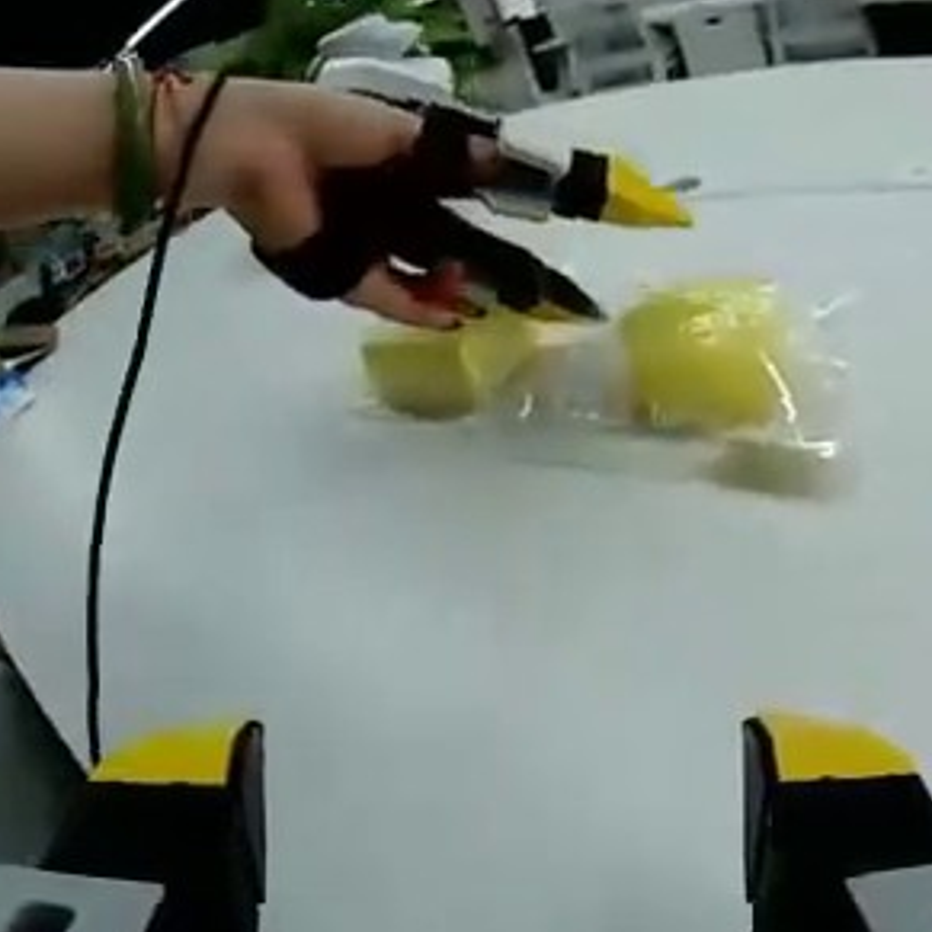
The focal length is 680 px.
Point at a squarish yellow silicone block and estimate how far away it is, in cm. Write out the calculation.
Pixel: (437, 376)
Opposite edges: (369, 380), (531, 357)
Span in pixels = sqrt((531 - 369)**2 + (380 - 357)**2) = 164 px
Real span ~ 9.8 cm
Depth = focal length * real span / span in pixels = 680 * 9.8 / 164 = 40.6 cm
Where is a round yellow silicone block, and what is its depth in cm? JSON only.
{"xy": [706, 344], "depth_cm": 27.8}
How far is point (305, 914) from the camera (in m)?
0.166
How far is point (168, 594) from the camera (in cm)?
33.4
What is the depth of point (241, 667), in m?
0.268
